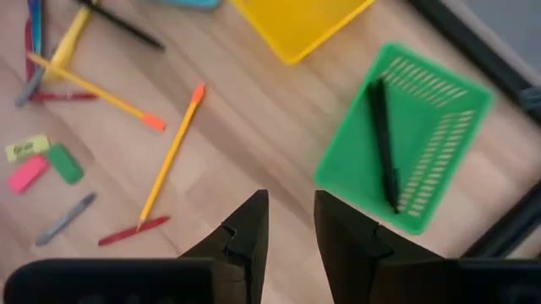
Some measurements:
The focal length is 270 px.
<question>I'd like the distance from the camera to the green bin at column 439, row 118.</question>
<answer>It's roughly 30.4 centimeters from the lens.</answer>
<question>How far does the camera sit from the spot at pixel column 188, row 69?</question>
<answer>Its depth is about 32.4 centimeters.</answer>
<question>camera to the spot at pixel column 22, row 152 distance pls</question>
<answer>Roughly 32.5 centimeters.</answer>
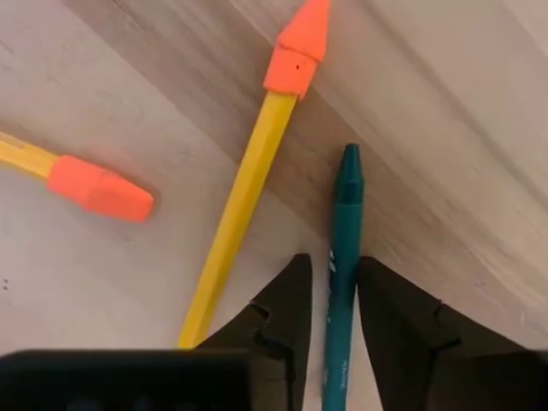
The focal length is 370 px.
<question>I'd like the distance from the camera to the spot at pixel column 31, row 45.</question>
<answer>It's roughly 8.6 centimeters from the lens.</answer>
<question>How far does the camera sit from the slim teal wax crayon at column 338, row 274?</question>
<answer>Its depth is about 9.6 centimeters.</answer>
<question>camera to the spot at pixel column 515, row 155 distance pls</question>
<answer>Roughly 8.7 centimeters.</answer>
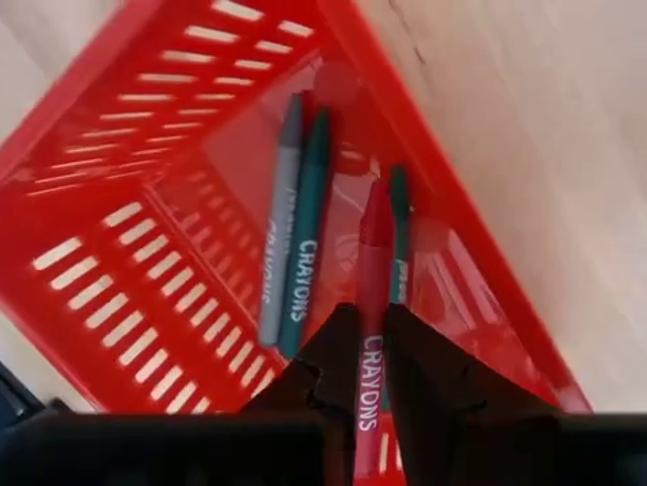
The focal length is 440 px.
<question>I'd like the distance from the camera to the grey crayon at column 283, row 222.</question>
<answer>It's roughly 13.2 centimeters from the lens.</answer>
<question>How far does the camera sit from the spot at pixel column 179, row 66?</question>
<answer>Its depth is about 9.2 centimeters.</answer>
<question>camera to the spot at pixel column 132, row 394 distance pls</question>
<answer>Roughly 12.3 centimeters.</answer>
